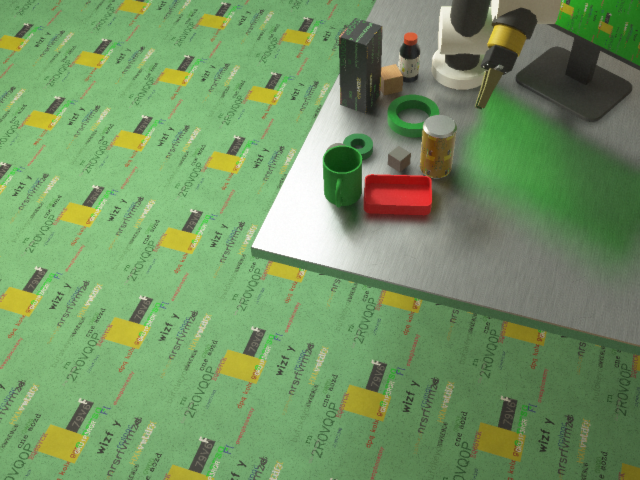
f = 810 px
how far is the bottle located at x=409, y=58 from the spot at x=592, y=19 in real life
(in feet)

1.3

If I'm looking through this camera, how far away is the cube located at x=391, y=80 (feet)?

6.0

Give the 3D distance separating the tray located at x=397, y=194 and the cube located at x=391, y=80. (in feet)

1.0

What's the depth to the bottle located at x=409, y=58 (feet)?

6.0

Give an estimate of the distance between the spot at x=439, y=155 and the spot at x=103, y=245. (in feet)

4.1

